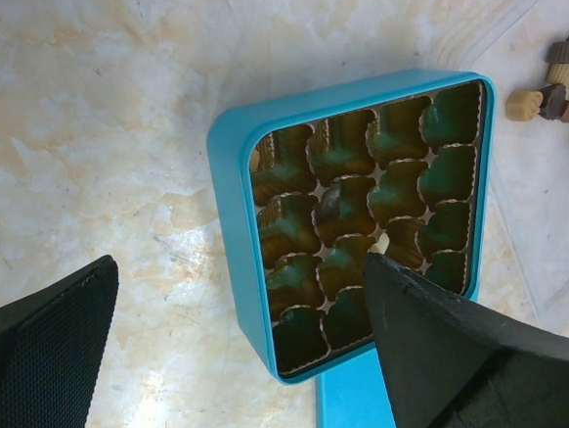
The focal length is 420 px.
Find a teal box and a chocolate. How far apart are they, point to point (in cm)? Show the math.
Teal box: at (243, 125), depth ≈ 23.3 cm
Chocolate: at (554, 92), depth ≈ 35.4 cm
Gap across the image ≈ 27.0 cm
Depth gap = 35.4 − 23.3 = 12.1 cm
Total distance = √(gap across the image² + depth gap²) = √(27.0² + 12.1²) = 29.6 cm
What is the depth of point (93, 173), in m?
0.250
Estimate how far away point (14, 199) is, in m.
0.238
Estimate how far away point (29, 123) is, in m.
0.229
